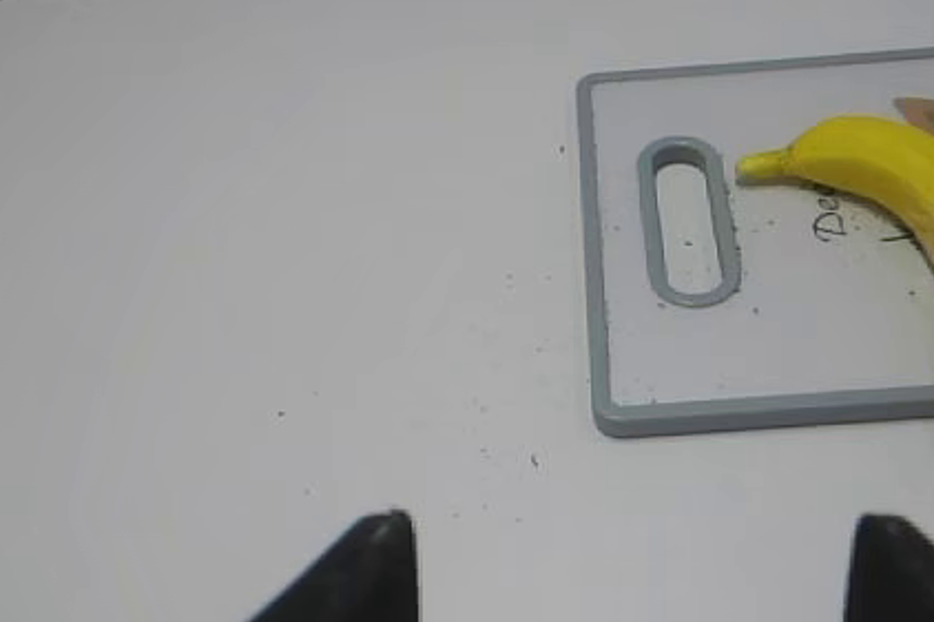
How far to the left or right of where the gripper is pointing is the banana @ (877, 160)?
right 112 millimetres
How far to the left or right of where the gripper is pointing is the cutting board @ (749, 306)?
right 54 millimetres
Report the distance the banana lies ahead of the fingertips along the gripper's heading.
370 millimetres
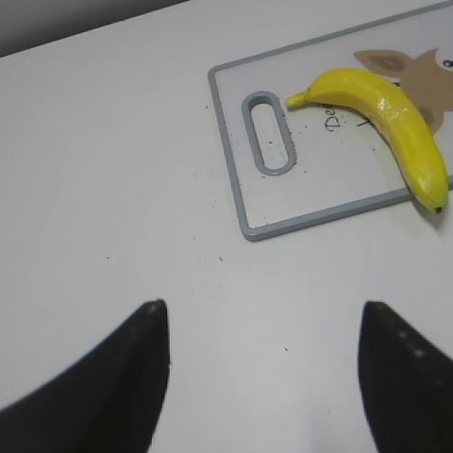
How far to the left or right of where the gripper is pointing is the banana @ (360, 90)?
right 94 millimetres
Report the distance the banana lies ahead of the fingertips along the gripper's heading.
349 millimetres
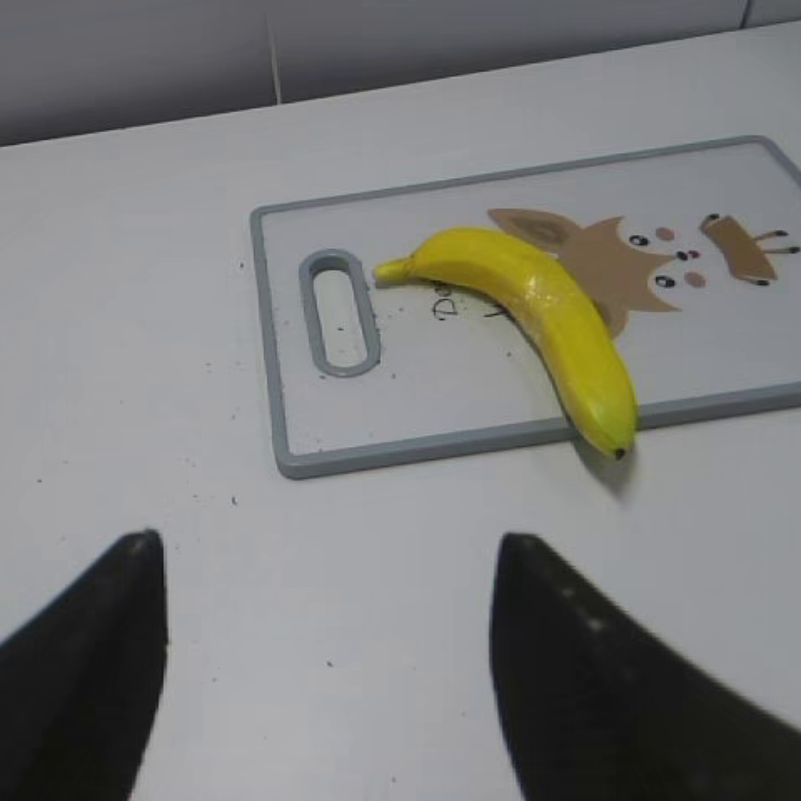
How far to the left or right of where the gripper is pointing is the banana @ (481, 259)?
right 93 millimetres
Report the distance the banana lies ahead of the fingertips along the gripper's heading.
372 millimetres
